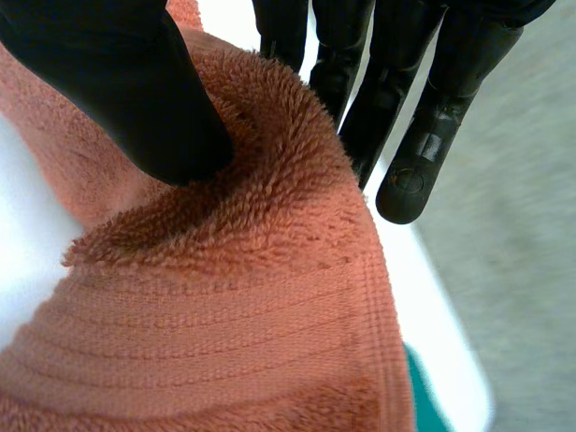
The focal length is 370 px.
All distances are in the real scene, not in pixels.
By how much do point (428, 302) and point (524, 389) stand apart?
8.08 inches

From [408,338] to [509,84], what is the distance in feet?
1.42

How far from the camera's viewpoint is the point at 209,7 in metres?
0.57

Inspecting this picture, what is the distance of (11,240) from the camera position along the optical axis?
0.27 metres

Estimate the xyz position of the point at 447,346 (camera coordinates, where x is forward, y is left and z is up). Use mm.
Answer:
(667, -289, -237)

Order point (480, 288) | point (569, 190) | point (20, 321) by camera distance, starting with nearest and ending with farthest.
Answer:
point (20, 321)
point (569, 190)
point (480, 288)

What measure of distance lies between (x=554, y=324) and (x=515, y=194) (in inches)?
8.54

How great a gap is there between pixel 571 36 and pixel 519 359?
20.27 inches

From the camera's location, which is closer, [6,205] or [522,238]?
[6,205]

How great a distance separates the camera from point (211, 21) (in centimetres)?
55.8

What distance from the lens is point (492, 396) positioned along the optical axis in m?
0.66

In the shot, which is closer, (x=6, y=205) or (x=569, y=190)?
(x=6, y=205)

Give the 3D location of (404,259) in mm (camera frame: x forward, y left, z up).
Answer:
(687, -217, -81)

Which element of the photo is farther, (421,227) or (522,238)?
(421,227)

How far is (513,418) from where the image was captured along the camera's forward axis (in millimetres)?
645

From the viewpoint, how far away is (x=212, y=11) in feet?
1.87

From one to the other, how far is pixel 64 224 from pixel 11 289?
6.2 cm

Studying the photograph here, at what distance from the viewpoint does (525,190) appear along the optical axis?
0.59 metres

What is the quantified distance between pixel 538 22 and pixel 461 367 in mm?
584

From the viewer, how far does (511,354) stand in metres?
0.63

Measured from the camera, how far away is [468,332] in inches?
26.53

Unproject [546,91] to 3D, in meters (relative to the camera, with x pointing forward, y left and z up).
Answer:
(0.550, -0.391, 0.189)

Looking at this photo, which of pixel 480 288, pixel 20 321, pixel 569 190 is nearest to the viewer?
pixel 20 321
